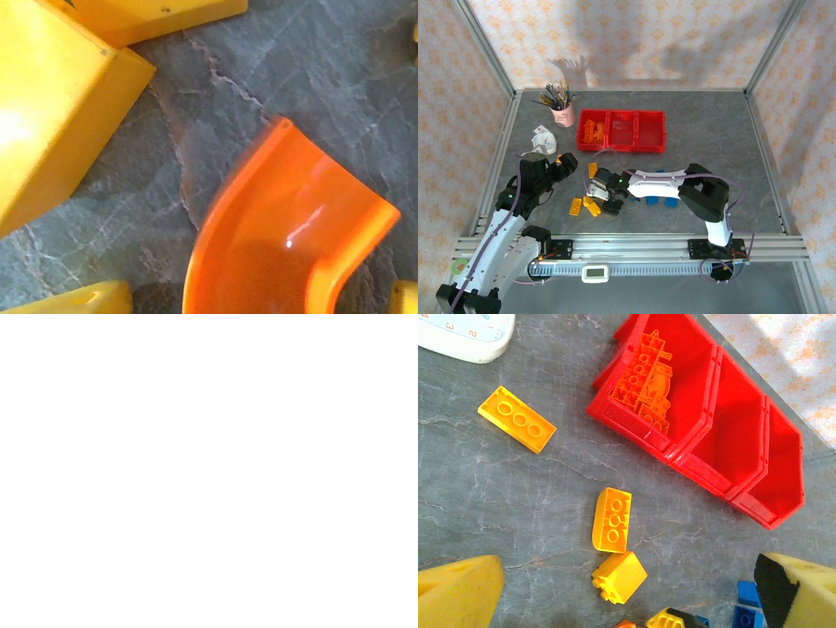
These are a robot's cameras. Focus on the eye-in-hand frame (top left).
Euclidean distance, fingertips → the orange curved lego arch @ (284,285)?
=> 0.017 meters away.
